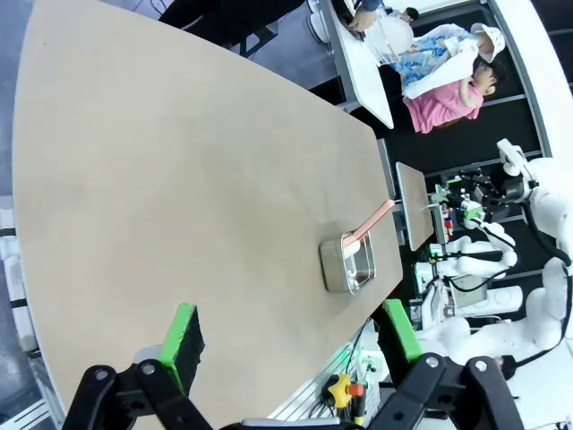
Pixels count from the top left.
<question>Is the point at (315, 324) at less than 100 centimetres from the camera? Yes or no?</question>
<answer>Yes.</answer>
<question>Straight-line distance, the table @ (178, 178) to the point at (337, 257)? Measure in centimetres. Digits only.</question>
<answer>35.0</answer>
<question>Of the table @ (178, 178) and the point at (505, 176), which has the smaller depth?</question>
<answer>table @ (178, 178)</answer>
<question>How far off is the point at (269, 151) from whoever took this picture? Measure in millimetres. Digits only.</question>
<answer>557</answer>
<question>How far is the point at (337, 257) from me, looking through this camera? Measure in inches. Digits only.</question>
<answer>24.2</answer>
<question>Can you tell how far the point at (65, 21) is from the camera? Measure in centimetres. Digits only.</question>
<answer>25.4</answer>
